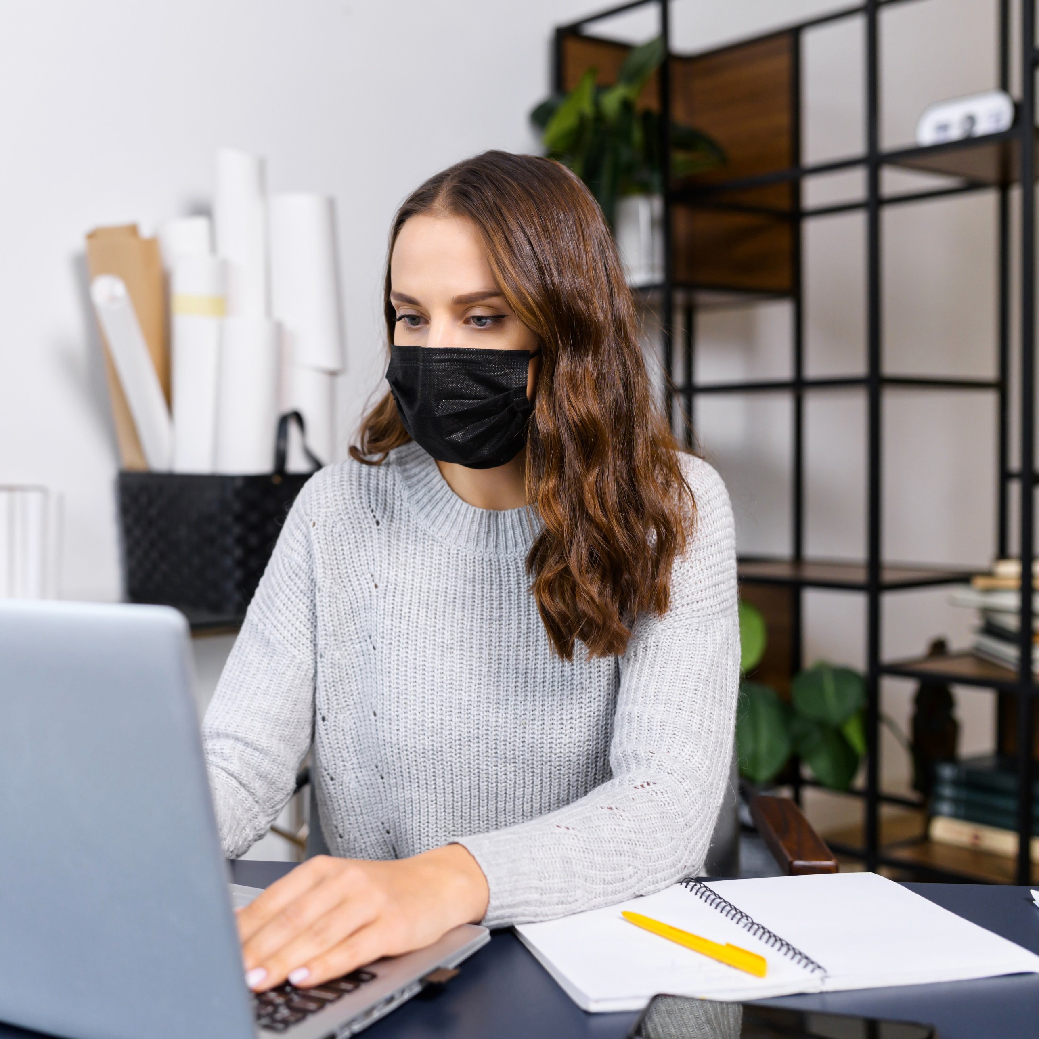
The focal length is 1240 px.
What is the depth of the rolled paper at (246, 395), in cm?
198.3
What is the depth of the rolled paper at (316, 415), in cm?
210.5
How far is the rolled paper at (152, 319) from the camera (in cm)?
199.8
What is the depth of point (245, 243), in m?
2.090
